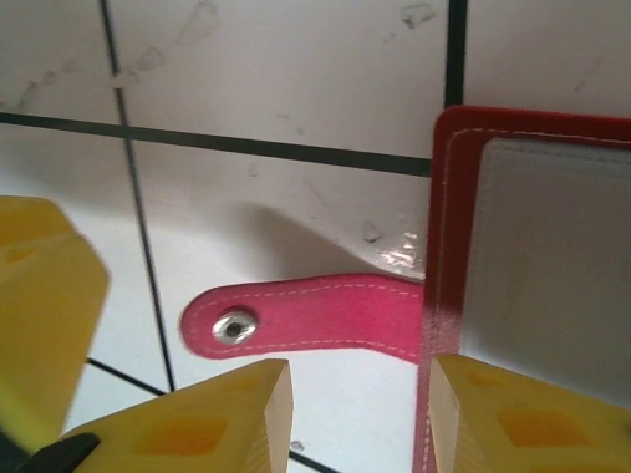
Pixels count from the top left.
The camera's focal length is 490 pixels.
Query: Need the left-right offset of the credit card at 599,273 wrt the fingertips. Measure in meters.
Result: right: 0.041
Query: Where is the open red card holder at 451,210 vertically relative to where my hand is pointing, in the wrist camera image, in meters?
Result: up: 0.027
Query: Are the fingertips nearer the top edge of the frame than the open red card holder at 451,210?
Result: no
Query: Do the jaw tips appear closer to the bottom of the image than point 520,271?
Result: yes
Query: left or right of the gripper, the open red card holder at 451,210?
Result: right
